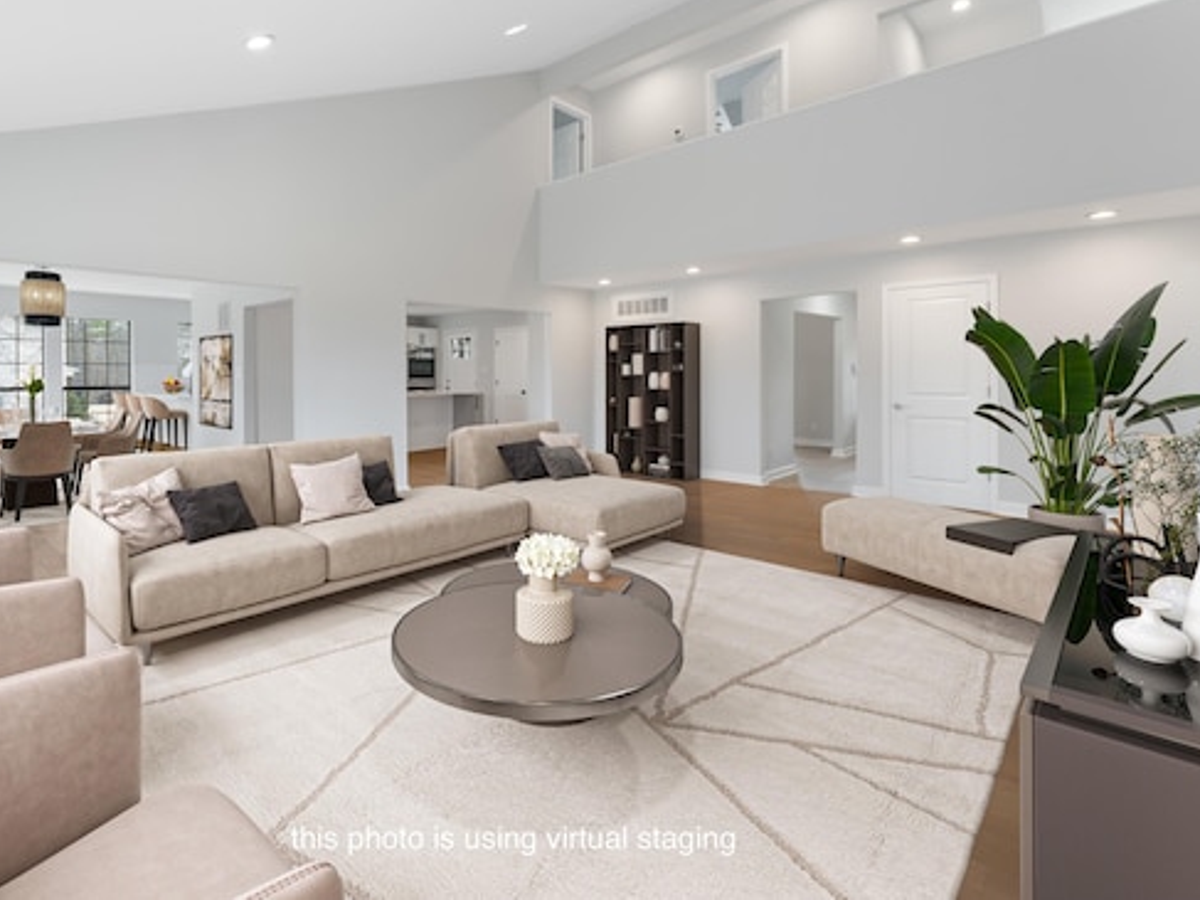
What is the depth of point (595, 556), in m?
3.059
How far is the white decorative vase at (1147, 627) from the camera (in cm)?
143.8
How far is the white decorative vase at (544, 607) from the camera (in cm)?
234.4
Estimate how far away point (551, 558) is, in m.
2.316
